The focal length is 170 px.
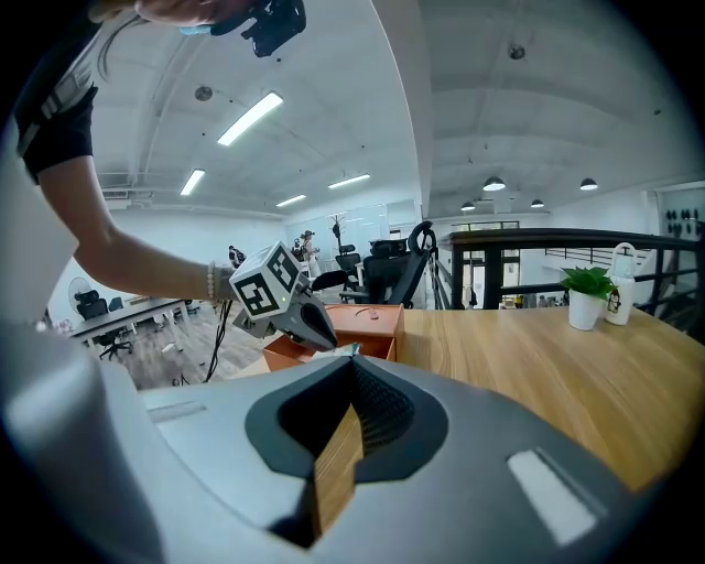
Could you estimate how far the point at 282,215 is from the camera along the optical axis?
6.061 m

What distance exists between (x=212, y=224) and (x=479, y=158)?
8316 millimetres

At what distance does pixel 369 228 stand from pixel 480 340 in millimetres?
5253

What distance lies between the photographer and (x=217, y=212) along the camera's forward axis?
4285mm

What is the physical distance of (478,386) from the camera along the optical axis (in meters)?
0.206

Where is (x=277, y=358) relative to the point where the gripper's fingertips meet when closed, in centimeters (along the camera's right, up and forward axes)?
(-13.4, -10.1, 17.2)

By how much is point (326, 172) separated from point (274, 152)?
1.841 m

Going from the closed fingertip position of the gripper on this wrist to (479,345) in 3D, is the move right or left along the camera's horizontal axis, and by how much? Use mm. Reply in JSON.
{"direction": "right", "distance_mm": 294}

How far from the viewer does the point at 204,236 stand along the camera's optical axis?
4098 mm

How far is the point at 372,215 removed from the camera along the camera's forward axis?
5.187m

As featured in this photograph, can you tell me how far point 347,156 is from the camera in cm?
414.3

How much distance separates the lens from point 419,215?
15.764 feet

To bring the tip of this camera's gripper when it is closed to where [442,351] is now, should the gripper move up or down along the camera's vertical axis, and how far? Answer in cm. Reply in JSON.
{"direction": "down", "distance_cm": 11.1}

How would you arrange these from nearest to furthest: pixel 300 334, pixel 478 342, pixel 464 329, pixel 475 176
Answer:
pixel 300 334
pixel 478 342
pixel 464 329
pixel 475 176

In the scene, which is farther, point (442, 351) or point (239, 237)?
point (239, 237)

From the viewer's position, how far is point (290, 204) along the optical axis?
570.4 centimetres

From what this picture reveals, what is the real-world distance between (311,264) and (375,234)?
2408 millimetres

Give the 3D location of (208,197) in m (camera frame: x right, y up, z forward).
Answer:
(-4.330, 2.385, 3.828)

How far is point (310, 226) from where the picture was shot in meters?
5.627

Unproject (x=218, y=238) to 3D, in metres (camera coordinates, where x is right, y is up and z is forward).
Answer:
(-4.332, 1.239, 4.496)

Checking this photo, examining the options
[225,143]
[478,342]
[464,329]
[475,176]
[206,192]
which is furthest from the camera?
[475,176]

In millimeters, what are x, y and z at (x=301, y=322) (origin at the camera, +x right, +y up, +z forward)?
(-79, -71, 249)

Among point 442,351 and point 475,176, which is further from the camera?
point 475,176

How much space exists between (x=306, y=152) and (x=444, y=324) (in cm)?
490.7

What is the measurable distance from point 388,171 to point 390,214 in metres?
1.390

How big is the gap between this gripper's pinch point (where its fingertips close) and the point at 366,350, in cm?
24.9

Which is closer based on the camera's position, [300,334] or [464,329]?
[300,334]
